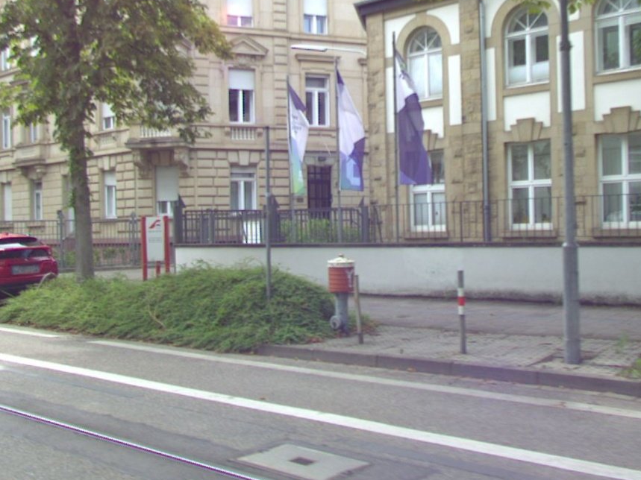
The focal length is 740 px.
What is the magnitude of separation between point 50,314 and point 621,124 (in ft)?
43.5

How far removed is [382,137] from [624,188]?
7081mm

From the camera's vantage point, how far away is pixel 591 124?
18.0 m

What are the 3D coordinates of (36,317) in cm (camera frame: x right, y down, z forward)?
(-517, 138, 1367)

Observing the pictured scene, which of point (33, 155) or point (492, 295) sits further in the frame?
point (33, 155)

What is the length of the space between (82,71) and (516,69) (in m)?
11.2

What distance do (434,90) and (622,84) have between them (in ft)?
17.3

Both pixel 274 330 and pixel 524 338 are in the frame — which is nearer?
pixel 524 338

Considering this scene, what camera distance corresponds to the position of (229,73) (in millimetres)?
30173

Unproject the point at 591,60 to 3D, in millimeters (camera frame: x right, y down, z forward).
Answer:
(6611, -4247, 17990)

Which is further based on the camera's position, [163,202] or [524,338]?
[163,202]

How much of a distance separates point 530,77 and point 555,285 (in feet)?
27.8

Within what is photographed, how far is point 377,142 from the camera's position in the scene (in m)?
22.0

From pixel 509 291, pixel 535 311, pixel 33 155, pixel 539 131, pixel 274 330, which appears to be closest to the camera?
pixel 274 330

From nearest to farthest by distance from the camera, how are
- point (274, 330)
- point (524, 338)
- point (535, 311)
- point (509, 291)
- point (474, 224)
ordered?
point (524, 338) < point (274, 330) < point (535, 311) < point (509, 291) < point (474, 224)

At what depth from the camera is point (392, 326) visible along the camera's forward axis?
36.6 ft

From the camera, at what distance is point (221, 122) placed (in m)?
29.9

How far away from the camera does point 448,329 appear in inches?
416

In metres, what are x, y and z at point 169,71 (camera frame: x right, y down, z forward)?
(-3.18, -3.45, 15.60)

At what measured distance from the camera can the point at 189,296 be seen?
11.8 m

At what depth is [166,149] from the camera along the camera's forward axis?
28.5 m

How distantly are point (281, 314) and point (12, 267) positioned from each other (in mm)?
8162

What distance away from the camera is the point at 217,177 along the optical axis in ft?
97.7
